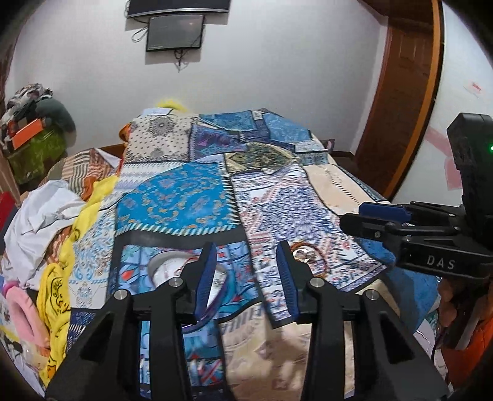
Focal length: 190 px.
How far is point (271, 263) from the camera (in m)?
0.222
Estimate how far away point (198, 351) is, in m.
0.149
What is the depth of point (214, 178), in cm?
41.0
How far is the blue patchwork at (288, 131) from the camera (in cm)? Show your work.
Real size ~ 20.5 cm
Edges: (266, 123), (309, 140)
Apparent size = sqrt((309 - 266)**2 + (140 - 123)**2) = 46 px
Depth = focal length * real size / apparent size = 190 * 20.5 / 46 = 84.7 cm
